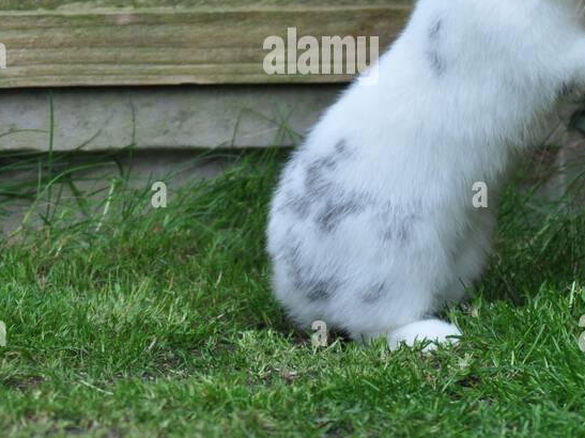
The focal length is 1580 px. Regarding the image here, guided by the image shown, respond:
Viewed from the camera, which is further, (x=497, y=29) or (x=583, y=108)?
(x=583, y=108)

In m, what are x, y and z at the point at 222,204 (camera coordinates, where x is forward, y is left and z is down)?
(4.63, 0.20, -0.04)

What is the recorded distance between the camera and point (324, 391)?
3.40 metres

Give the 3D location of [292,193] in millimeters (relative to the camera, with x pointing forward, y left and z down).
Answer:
(3883, 0, -62)

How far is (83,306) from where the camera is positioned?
389 centimetres

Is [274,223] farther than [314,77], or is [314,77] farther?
[314,77]

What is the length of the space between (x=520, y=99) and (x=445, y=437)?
93 cm

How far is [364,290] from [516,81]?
61cm

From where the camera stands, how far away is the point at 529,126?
376 centimetres

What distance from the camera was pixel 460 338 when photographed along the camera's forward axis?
12.0 feet

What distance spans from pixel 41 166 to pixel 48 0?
1.61ft

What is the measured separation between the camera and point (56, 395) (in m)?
3.36

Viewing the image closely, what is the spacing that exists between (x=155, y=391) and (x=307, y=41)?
5.12ft

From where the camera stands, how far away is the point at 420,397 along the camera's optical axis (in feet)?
10.9

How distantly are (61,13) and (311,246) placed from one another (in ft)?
4.06

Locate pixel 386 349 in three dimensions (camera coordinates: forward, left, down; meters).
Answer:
(3.63, -0.22, 0.30)

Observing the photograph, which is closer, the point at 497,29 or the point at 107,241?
the point at 497,29

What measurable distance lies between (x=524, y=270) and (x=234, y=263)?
2.60 ft

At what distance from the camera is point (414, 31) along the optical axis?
12.5 ft

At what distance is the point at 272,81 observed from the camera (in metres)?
4.70

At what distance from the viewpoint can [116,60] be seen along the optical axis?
4602 millimetres
